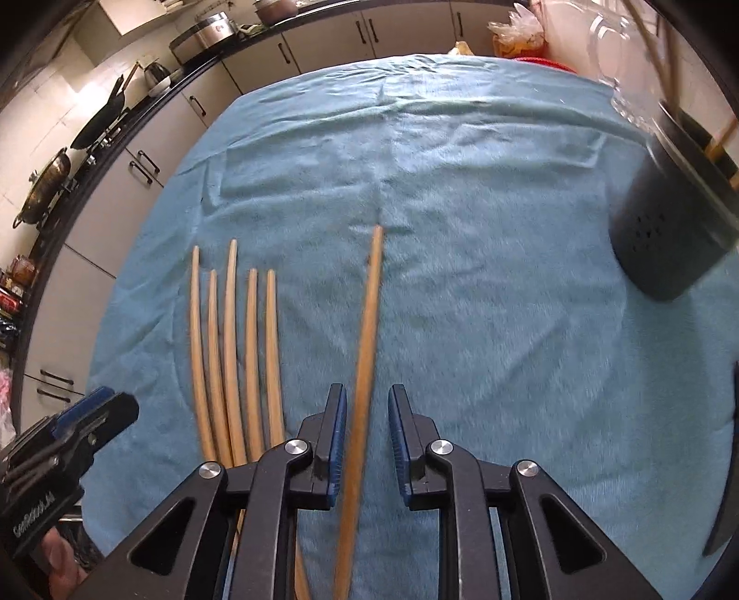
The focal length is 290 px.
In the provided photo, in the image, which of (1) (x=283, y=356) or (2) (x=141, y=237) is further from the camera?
(2) (x=141, y=237)

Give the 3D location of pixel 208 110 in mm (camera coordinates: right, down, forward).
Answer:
(-710, -953, 878)

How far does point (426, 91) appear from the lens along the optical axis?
222mm

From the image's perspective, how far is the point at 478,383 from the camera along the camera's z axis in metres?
0.121

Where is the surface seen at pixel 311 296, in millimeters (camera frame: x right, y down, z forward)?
(-30, -13, 158)

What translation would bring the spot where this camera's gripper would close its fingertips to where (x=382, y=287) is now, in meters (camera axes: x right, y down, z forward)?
(0.009, -0.053, 0.021)

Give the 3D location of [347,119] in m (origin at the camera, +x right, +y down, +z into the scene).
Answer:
(-0.016, -0.193, 0.224)

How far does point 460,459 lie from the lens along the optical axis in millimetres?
72

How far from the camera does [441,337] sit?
13.3 centimetres

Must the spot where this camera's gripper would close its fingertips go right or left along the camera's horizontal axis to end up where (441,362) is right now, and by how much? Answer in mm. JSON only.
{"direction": "right", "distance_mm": 35}

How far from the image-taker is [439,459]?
2.86 inches

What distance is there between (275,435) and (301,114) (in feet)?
1.040

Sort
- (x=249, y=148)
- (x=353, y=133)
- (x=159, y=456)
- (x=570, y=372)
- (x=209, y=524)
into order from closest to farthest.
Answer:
(x=209, y=524) → (x=570, y=372) → (x=159, y=456) → (x=353, y=133) → (x=249, y=148)

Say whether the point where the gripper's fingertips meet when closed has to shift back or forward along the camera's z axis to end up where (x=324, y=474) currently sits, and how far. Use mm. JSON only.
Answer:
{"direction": "back", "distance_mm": 59}

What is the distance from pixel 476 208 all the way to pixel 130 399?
0.766 ft

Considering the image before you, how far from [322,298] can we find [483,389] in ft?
0.316

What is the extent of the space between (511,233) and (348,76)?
0.326 metres

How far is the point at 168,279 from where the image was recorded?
20.0 centimetres

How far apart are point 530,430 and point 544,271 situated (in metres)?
0.084

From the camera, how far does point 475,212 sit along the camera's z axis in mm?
154

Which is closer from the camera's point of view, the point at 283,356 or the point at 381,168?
the point at 283,356

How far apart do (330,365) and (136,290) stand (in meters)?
0.225

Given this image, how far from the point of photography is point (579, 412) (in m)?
0.102

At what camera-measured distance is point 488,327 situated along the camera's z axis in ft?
0.424

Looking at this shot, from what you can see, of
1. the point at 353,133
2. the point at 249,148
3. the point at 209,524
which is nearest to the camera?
the point at 209,524

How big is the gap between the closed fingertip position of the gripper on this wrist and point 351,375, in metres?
0.014
